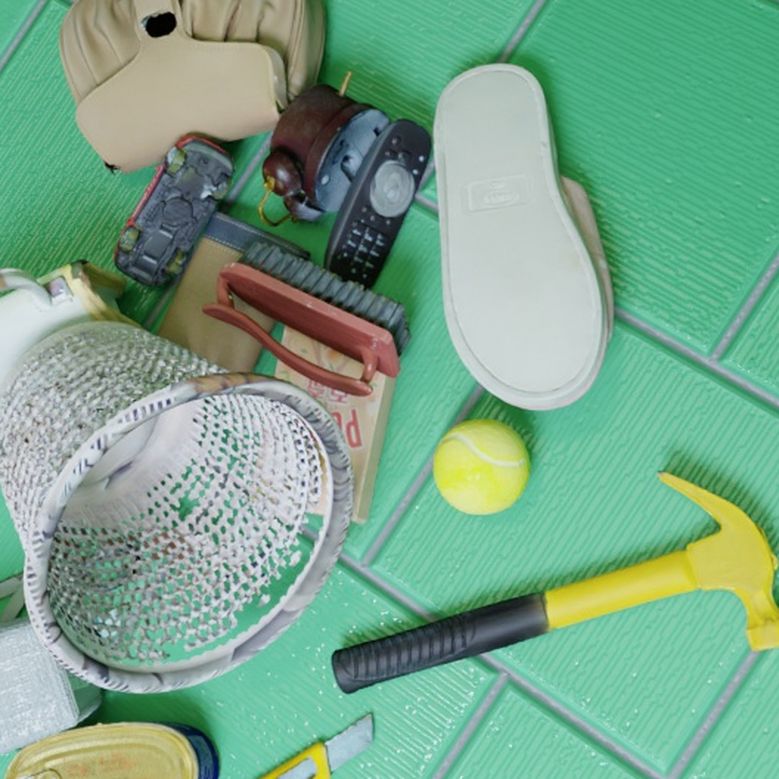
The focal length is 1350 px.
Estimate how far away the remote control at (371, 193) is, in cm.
98.5
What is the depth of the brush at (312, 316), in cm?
94.5
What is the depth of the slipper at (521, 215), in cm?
94.6
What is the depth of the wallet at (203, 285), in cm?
101.4
